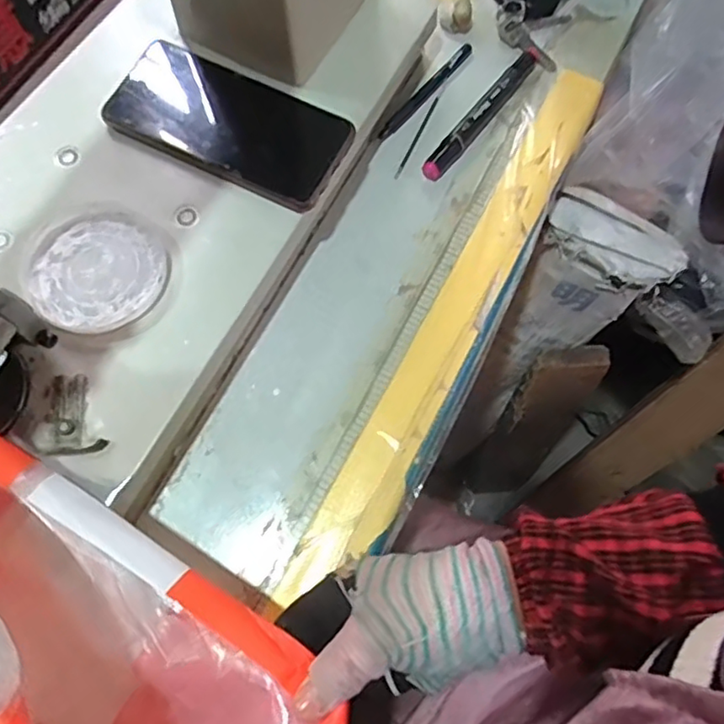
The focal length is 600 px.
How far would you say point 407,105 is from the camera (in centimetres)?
50.9

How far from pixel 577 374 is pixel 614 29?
335 mm

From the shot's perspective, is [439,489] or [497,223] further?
[439,489]

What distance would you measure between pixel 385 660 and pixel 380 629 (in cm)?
1.5

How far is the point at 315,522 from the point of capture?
40.3 centimetres

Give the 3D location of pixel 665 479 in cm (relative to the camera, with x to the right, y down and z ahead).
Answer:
(50.1, 19.4, 99.2)

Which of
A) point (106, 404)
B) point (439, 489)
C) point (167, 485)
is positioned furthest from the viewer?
point (439, 489)

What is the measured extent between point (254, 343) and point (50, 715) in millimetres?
258

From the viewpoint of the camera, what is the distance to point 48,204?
41.7cm

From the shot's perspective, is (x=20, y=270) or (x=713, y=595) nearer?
(x=713, y=595)

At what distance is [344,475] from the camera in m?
0.413

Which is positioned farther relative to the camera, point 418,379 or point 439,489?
point 439,489

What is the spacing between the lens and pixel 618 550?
0.306 meters

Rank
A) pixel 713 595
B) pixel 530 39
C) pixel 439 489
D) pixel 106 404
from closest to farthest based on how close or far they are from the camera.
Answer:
pixel 713 595 → pixel 106 404 → pixel 530 39 → pixel 439 489

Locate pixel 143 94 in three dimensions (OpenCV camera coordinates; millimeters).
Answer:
(-157, -192, 431)

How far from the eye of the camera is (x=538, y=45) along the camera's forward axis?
0.527 m

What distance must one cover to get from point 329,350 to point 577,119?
290 millimetres

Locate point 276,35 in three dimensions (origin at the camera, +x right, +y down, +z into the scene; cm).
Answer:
(-5.8, -22.0, 40.6)

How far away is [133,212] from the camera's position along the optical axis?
1.334ft

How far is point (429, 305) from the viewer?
17.78 inches

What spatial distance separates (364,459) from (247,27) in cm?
31.0

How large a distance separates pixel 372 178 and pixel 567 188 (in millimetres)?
188

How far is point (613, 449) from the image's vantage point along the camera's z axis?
78.2cm
